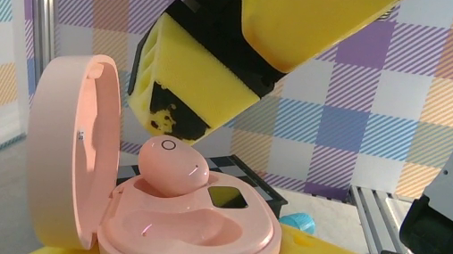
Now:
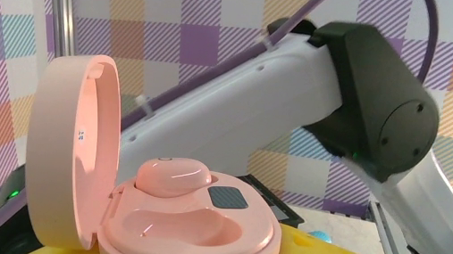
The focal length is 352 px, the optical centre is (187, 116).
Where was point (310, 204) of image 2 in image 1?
[292, 186]
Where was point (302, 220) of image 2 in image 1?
[285, 202]
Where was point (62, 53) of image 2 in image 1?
[40, 22]
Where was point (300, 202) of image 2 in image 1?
[283, 184]
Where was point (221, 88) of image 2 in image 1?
moved
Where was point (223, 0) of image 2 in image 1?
out of view
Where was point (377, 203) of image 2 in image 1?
[358, 187]
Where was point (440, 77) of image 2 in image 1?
[428, 62]
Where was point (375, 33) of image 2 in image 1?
moved
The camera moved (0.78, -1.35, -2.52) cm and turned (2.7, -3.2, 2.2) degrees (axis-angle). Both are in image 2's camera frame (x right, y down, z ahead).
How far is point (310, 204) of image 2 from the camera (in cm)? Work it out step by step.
In image 1: (292, 186)
Lens distortion: small
With the camera's turn undone = (292, 186) rotated by (-2.7, 3.2, -2.2) degrees = (318, 200)
Shift in x = 318 - 310 = 8 px, too small to triangulate
Depth ≈ 78.0 cm
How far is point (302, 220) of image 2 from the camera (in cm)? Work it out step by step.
In image 1: (285, 202)
Lens distortion: small
With the camera's turn undone = (285, 202) rotated by (-2.7, 3.2, -2.2) degrees = (312, 217)
Shift in x = 312 - 302 = 10 px
Pixels from centre = 312 - 187 = 125 px
Depth = (focal length · move right - pixels from centre · move ahead) / shift = (352 · 0.78 - 125 · (-2.52)) / 10 = (274.56 - (-315)) / 10 = 589.56 / 10 = 59.0 cm
